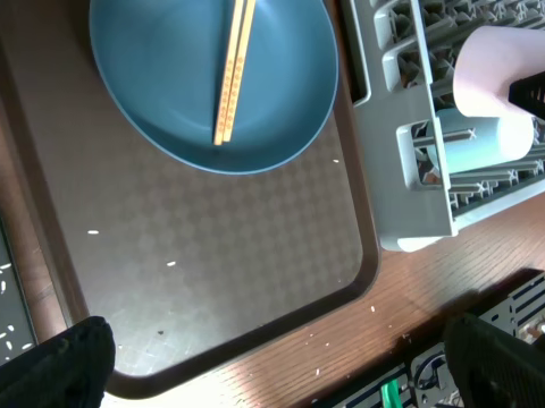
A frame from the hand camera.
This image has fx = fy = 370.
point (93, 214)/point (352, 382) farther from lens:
Point (352, 382).
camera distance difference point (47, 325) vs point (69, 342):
19.7 cm.
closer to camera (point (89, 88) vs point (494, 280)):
Point (89, 88).
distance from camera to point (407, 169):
36.0 cm.
